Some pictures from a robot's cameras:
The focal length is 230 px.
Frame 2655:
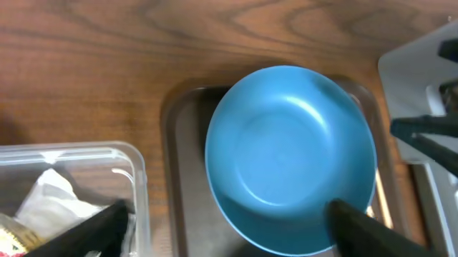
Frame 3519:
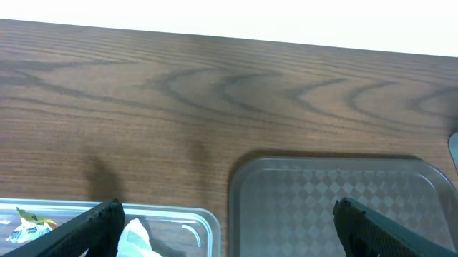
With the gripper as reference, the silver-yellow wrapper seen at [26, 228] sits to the left.
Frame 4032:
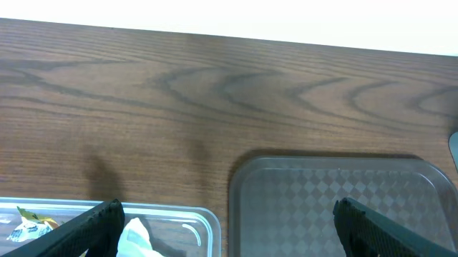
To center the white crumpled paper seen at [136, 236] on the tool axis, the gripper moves 4.2 inches left and 6.0 inches down.
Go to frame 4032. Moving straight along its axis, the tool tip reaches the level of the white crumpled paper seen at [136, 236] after 4.3 inches.
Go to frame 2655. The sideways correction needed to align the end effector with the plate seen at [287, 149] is 2.8 inches right.
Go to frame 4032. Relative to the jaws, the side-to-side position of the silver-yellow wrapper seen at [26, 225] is 9.0 inches left.
